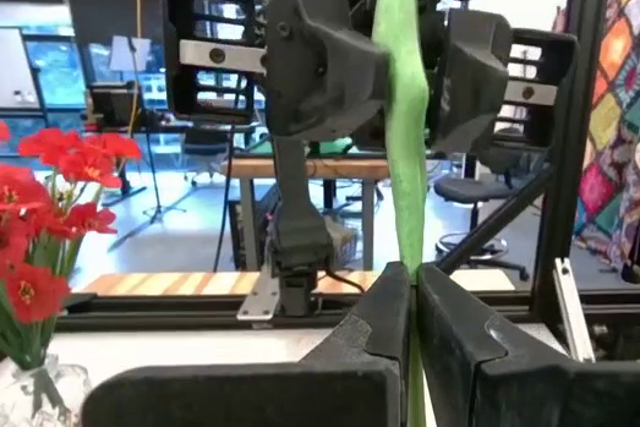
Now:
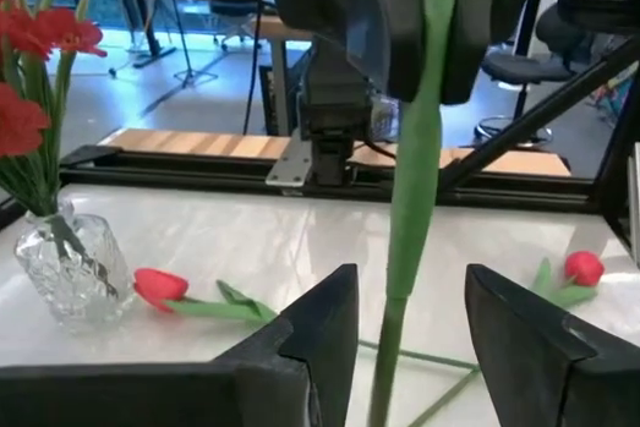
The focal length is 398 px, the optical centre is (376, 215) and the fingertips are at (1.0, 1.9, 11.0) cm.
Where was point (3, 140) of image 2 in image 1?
[33, 309]
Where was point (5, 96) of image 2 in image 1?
[43, 276]
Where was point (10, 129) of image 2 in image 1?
[40, 299]
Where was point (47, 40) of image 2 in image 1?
[73, 227]
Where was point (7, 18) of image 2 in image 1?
[49, 216]
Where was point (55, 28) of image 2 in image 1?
[81, 217]
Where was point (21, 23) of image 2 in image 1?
[58, 218]
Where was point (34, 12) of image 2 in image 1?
[69, 209]
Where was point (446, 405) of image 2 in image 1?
out of view
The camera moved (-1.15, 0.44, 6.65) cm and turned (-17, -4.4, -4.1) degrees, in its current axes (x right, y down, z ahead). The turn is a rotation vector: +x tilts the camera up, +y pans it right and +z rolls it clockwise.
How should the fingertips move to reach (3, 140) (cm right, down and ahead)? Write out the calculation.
Same point in image 1: (33, 309)
Lens distortion: small
With the camera's turn undone = (33, 309) rotated by (17, 4.4, 4.1) degrees = (86, 165)
Shift in x = 86 - 3 = 83 px
Pixels from centre = 86 - 376 = -290 px
Depth = (focal length * move right - pixels from centre * move ahead) / shift = (398 * (-1.15) - (-290) * 6.65) / 83 = (-457.7 - (-1928.5)) / 83 = 1470.8 / 83 = 17.7 cm
Right of the camera ≈ -16.8 cm
Down from the camera ≈ -3.4 cm
Offset = (right, down, depth) - fingertips = (-16.8, -3.4, 17.7) - (1.0, 1.9, 11.0) = (-17.8, -5.3, 6.7) cm
Is that point where the fingertips would close? no
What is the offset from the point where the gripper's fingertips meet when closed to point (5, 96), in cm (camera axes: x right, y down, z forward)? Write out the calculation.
Same point in image 1: (43, 276)
Lens distortion: small
With the camera's turn undone = (43, 276) rotated by (17, 4.4, 4.1) degrees = (91, 135)
Shift in x = 91 - 5 = 86 px
Pixels from centre = 91 - 376 = -285 px
Depth = (focal length * move right - pixels from centre * move ahead) / shift = (398 * (-1.15) - (-285) * 6.65) / 86 = (-457.7 - (-1895.25)) / 86 = 1437.55 / 86 = 16.7 cm
Right of the camera ≈ -15.8 cm
Down from the camera ≈ -5.1 cm
Offset = (right, down, depth) - fingertips = (-15.8, -5.1, 16.7) - (1.0, 1.9, 11.0) = (-16.8, -7.0, 5.7) cm
Is that point where the fingertips would close? no
